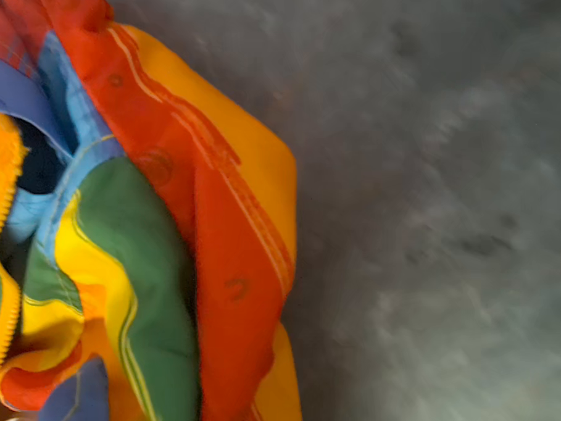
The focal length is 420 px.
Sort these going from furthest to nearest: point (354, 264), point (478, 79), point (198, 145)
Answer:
point (354, 264)
point (478, 79)
point (198, 145)

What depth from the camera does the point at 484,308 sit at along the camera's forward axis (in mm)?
129

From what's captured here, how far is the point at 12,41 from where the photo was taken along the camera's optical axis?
0.117 meters

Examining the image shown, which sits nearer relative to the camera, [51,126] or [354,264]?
[51,126]

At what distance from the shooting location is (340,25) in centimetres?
13.6

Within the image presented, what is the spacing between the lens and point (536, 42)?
4.62 inches

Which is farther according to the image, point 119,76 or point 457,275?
point 457,275

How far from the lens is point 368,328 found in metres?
0.144

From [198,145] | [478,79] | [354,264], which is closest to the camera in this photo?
[198,145]

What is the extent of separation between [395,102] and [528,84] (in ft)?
0.099

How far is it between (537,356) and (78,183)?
12.7 cm

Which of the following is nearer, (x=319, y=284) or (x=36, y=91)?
(x=36, y=91)

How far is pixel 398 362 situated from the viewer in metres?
0.141

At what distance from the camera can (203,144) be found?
0.099m

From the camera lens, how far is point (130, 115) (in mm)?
104

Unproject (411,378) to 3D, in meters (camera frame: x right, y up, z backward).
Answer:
(0.039, -0.050, -0.140)

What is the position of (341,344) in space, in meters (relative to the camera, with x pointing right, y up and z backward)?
(0.019, -0.043, -0.149)

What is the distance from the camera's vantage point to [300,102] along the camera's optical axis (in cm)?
14.5

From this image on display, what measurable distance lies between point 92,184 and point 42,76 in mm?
50

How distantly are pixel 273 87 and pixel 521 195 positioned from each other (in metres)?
0.077

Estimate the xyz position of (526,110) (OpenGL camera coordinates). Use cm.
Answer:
(5.8, 2.3, -11.9)

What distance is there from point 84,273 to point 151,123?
40 mm

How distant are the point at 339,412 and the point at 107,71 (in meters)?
0.131
